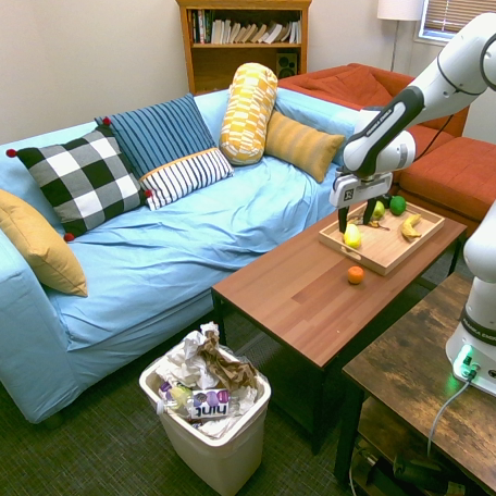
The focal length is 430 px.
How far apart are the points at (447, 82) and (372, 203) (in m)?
0.476
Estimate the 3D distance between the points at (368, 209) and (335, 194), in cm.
16.3
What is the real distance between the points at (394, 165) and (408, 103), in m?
0.189
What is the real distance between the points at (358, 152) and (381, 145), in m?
0.061
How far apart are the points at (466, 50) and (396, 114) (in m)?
0.168
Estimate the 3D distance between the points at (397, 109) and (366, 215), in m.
0.438
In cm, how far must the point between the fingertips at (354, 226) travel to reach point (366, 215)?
4.8
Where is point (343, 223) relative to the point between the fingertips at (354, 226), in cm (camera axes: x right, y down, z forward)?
-3.6, -0.8, -4.8
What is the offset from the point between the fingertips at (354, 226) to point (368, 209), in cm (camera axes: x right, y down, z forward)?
3.9, -5.0, -1.0
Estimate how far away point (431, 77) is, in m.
0.803
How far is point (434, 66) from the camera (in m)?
0.800
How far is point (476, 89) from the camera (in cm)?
77.7
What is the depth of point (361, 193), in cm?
114.9
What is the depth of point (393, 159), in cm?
97.3
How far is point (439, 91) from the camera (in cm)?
79.7
